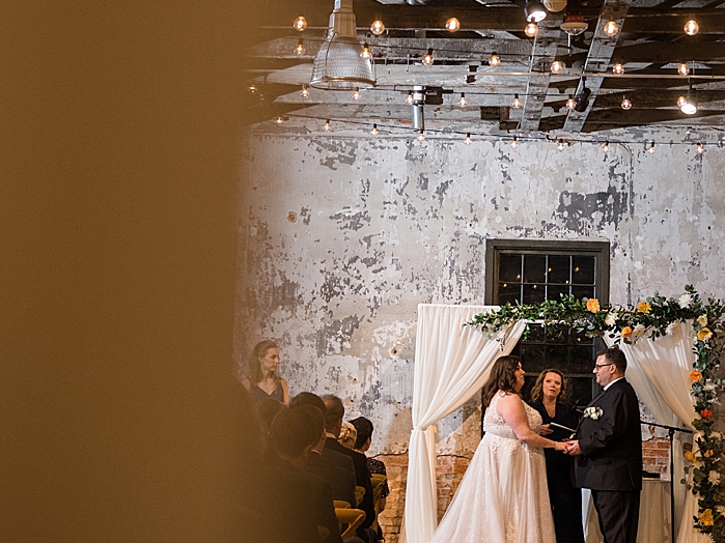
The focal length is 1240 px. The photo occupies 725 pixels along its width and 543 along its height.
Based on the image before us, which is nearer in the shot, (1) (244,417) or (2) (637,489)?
(1) (244,417)

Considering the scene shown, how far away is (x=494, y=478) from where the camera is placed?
342 inches

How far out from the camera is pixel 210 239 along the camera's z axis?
2.28 m

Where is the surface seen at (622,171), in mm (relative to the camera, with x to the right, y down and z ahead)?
(2457, -947, 11667)

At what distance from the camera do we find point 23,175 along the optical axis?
1403 millimetres

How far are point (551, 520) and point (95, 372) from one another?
783cm

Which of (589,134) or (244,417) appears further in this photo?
(589,134)

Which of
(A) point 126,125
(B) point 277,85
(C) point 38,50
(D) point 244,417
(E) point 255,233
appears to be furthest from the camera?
(E) point 255,233

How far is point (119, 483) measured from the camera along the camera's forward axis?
176 centimetres

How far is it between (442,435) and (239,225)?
9112 mm

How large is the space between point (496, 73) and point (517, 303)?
127 inches

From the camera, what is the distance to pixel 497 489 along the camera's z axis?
868 centimetres

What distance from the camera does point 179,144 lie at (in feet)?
6.48

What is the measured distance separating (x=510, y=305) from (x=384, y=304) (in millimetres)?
1529

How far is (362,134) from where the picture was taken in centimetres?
1188

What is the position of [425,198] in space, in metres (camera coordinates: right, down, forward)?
(0.60, -0.70, 11.83)

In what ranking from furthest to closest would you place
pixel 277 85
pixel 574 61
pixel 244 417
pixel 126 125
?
pixel 277 85 → pixel 574 61 → pixel 244 417 → pixel 126 125

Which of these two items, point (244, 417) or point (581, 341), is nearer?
point (244, 417)

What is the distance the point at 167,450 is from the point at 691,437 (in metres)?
8.97

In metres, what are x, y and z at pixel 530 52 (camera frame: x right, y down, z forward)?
(1.13, -1.48, 8.29)

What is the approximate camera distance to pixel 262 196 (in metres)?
12.5

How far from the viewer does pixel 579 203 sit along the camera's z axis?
1169cm

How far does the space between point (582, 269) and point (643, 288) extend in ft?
1.92
